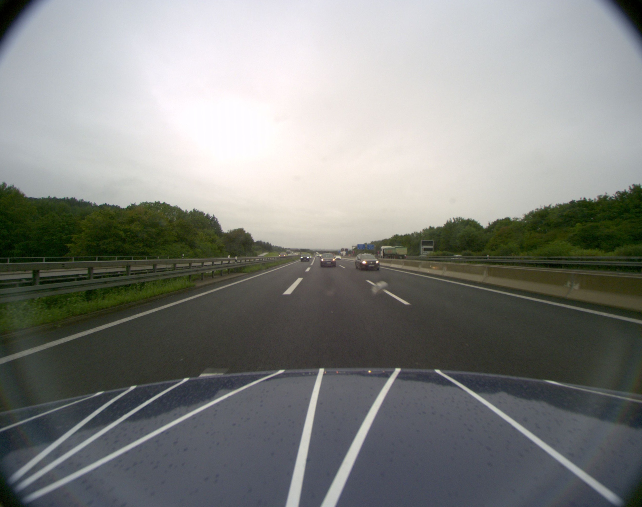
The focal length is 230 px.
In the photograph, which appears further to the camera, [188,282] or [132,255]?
[132,255]

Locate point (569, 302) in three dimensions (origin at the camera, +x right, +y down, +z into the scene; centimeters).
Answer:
(726, 137, 664)

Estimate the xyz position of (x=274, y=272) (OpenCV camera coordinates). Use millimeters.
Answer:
(-4495, 1539, 21101)

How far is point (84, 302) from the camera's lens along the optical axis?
678 centimetres

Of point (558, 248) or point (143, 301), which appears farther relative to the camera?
point (558, 248)

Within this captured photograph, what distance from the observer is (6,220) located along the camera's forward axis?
53348 millimetres

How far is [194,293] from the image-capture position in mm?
10936

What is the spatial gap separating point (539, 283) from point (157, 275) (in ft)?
49.9

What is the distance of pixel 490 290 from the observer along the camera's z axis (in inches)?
362

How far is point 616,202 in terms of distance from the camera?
128 ft

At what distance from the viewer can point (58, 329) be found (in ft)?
17.8

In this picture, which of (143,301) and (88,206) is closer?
(143,301)

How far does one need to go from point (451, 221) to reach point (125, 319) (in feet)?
293

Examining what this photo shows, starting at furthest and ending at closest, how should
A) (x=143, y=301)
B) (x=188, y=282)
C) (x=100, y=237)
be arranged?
(x=100, y=237) > (x=188, y=282) > (x=143, y=301)

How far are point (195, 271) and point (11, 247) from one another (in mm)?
81471

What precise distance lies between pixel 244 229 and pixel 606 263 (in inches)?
2968

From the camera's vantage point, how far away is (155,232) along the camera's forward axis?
35041 millimetres

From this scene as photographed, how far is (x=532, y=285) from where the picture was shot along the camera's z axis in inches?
315

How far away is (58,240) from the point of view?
54.3 metres

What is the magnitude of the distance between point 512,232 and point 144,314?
74.9 meters

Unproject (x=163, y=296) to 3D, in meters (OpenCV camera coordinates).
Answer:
(-6.43, 1.62, 9.13)

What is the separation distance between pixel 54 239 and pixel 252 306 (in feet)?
257

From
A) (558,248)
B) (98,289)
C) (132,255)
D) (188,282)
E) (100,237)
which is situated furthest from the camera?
(132,255)
